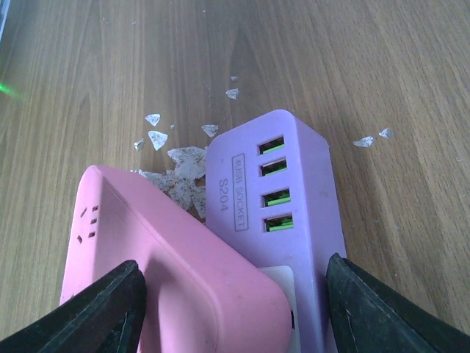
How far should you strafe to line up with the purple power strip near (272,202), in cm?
Right by 1.3cm.
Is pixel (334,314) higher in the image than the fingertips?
No.
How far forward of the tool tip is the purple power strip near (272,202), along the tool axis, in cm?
About 2.3cm.
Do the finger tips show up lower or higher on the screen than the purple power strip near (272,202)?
Lower.
